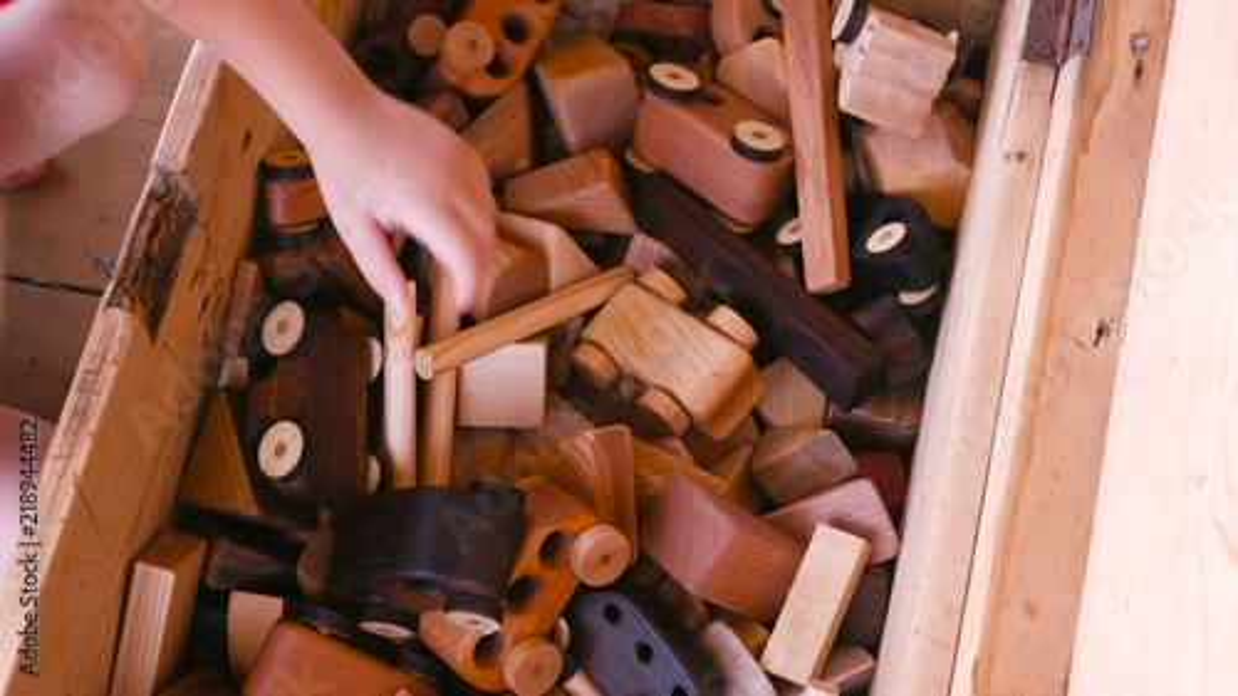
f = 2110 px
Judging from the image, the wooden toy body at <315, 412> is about 8.4 cm long.
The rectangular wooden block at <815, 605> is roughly 2.5 cm across.
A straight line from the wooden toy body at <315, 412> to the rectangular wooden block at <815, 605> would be 23.4 cm long.
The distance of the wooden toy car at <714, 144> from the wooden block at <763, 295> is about 7.6 cm.
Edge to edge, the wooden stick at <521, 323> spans 1.4 cm.
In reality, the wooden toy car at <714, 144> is 4.9 cm wide.
